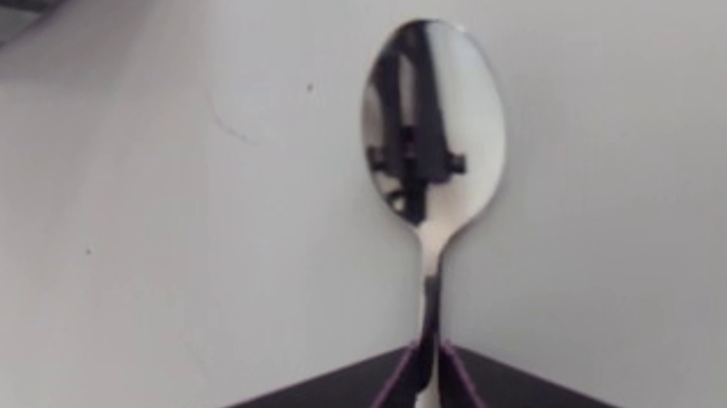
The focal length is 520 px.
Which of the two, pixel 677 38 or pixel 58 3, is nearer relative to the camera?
pixel 677 38

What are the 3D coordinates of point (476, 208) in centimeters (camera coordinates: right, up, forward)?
(2.3, -0.1, 10.3)

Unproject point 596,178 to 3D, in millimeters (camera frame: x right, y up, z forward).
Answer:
(47, 5, 98)

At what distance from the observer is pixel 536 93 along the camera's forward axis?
10.0 cm

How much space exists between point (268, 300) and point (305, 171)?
3.2 centimetres

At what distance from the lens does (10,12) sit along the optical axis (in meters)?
0.118

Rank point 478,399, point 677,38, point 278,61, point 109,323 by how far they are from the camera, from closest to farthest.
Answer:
point 478,399, point 677,38, point 278,61, point 109,323

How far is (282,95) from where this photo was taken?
116 mm

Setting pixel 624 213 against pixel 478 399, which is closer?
pixel 478 399

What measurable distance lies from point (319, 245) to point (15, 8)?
0.366ft

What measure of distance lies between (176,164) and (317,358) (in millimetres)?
59

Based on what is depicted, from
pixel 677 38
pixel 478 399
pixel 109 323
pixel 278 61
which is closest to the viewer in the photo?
pixel 478 399

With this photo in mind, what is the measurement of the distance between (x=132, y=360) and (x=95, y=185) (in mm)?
52

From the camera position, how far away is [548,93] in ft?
0.326

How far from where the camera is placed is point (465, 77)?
10.0 cm

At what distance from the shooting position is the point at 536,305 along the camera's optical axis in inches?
4.12

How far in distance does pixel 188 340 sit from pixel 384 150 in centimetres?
7.5

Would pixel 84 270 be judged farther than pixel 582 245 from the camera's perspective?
Yes

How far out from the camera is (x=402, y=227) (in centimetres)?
11.1

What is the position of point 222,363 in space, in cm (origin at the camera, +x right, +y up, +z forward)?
(-3.8, -4.1, 13.0)

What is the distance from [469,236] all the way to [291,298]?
44 mm

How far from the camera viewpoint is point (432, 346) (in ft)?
0.354

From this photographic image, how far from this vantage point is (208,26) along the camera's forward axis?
0.120m
